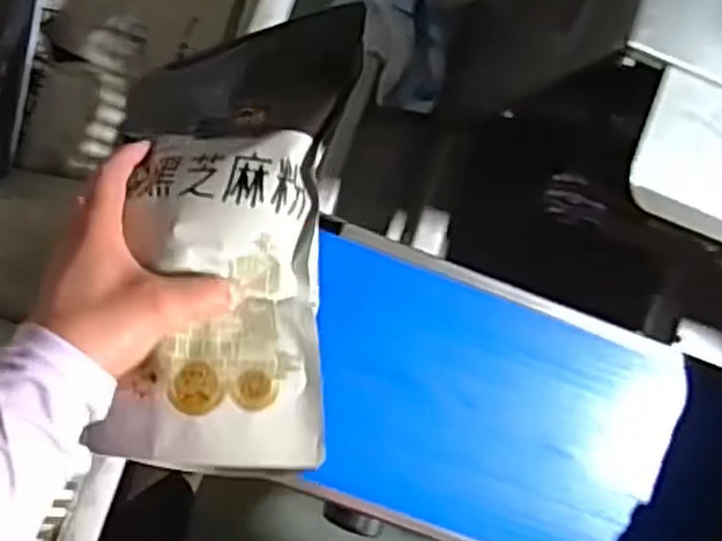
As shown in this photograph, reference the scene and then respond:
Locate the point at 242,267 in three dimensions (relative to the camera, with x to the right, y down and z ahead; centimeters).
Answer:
(-6.0, -0.2, 40.7)

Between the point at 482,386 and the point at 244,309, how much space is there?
19.1cm

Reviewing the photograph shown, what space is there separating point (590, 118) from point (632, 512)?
0.227 metres

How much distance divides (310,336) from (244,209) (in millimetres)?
70

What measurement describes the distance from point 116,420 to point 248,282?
0.306 feet

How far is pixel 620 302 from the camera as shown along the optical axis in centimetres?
57.4

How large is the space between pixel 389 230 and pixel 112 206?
275 millimetres

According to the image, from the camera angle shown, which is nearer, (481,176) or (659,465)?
(659,465)

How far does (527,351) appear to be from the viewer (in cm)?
53.4

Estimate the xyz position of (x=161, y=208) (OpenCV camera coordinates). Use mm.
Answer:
(-101, -31, 406)

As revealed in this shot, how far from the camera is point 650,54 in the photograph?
39.7 centimetres

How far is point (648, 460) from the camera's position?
512 mm

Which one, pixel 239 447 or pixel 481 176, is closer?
pixel 239 447

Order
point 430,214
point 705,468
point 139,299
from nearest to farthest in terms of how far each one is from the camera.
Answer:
point 139,299 → point 705,468 → point 430,214

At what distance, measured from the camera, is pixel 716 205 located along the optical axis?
1.342ft

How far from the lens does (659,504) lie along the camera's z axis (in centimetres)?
51.2

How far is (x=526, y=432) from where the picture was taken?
53.3 centimetres

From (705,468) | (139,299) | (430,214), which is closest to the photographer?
(139,299)

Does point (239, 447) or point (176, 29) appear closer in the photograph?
point (239, 447)

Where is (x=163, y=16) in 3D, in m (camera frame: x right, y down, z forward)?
(-0.154, -0.198, 0.629)

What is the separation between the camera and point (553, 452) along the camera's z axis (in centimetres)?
52.8

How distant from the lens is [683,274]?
1.790 feet
